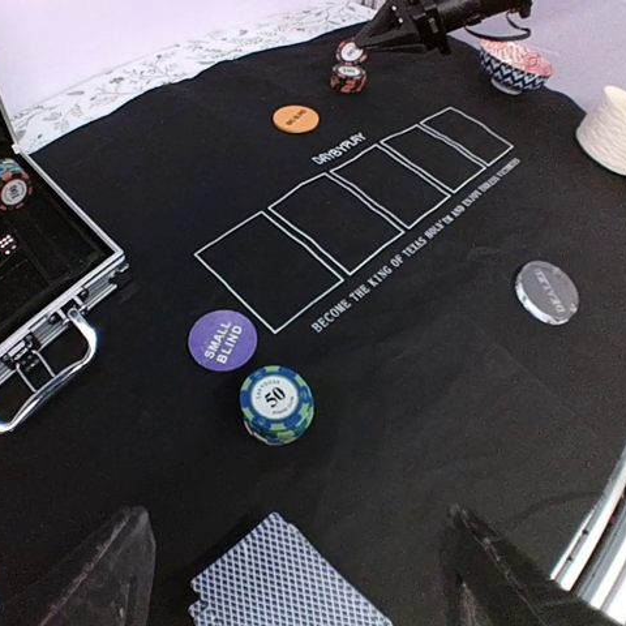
Query: Estimate how far the purple disc at pixel <222, 338> sits to the left or right of the gripper tips. I need it in centimeters. A rough figure will do. Answer in JSON. Count right as positive.
Result: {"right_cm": -5}
Query: Compute the distance along the gripper's forward axis from the finger tips to the purple disc at pixel <222, 338>. I need it in centimeters. A rough figure will do. Answer in JSON.
Result: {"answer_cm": 20}
